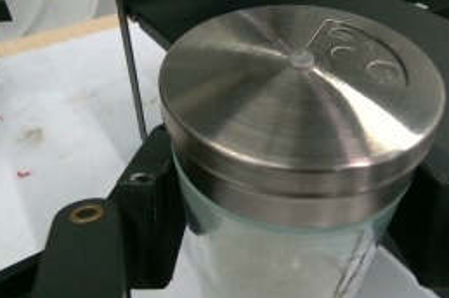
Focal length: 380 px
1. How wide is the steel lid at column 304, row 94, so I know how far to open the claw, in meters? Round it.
Somewhere near 0.05 meters.
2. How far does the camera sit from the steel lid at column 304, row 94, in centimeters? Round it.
It's about 7 centimeters away.
